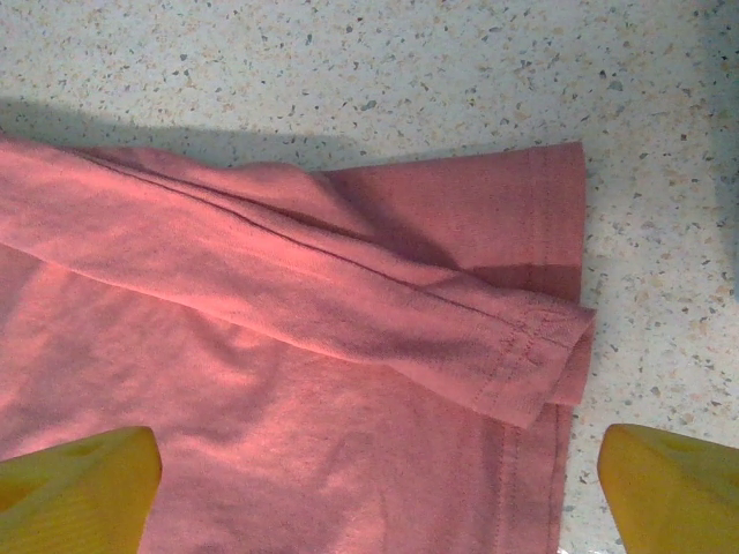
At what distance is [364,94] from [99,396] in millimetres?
211

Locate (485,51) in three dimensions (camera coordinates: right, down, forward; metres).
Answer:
(0.048, -0.098, 0.190)

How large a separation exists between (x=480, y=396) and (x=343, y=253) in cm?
7.9

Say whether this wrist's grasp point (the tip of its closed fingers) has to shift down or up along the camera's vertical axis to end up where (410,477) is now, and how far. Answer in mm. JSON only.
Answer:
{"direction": "down", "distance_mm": 51}

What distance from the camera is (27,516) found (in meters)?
0.062

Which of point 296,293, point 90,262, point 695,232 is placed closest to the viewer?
point 695,232

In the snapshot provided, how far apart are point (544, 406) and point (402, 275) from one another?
7.7cm

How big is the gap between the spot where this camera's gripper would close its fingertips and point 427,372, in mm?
91

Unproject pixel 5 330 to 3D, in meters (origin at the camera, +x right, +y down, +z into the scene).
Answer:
(-0.219, 0.029, 0.268)

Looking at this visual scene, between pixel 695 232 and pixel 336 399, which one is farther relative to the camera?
pixel 336 399

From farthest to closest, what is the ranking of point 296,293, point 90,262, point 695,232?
point 90,262
point 296,293
point 695,232

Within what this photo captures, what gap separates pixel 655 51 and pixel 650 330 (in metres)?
0.107

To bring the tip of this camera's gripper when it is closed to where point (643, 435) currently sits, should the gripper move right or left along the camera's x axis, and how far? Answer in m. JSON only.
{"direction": "right", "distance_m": 0.049}

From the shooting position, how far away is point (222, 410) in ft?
0.733

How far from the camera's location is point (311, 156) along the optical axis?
0.698ft

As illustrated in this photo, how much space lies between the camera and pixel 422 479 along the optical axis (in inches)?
7.66

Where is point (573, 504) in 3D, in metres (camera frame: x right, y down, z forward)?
(0.080, 0.089, 0.178)

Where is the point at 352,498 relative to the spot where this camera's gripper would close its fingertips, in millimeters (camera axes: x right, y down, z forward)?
(-10, 63, 110)

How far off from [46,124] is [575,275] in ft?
0.974

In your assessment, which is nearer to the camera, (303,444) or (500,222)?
(500,222)

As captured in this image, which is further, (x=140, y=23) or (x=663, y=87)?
(x=140, y=23)

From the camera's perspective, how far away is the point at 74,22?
0.257 m

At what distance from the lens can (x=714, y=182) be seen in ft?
0.543

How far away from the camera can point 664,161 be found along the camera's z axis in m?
0.170

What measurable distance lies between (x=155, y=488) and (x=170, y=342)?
0.149m

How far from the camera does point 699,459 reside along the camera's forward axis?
0.240 ft

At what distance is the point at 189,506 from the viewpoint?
228 millimetres
